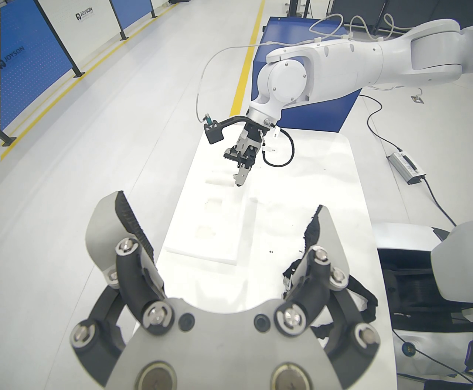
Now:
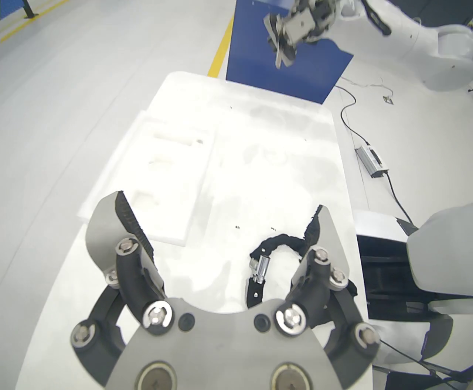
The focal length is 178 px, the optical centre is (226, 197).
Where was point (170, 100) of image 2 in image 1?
[208, 150]
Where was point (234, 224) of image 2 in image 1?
[269, 249]
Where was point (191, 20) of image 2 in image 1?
[213, 59]
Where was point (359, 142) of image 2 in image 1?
[390, 148]
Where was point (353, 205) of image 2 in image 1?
[391, 215]
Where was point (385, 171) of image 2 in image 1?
[423, 176]
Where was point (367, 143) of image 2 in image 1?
[399, 149]
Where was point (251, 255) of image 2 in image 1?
[284, 273]
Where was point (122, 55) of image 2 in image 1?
[159, 102]
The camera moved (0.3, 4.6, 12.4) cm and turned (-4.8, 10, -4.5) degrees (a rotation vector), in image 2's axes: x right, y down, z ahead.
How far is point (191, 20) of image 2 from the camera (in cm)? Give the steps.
Match in image 1: (213, 59)
Lens distortion: too large to triangulate
Depth ≈ 213.4 cm
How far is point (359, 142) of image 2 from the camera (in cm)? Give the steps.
Match in image 1: (390, 148)
Lens distortion: too large to triangulate
Depth ≈ 152.4 cm
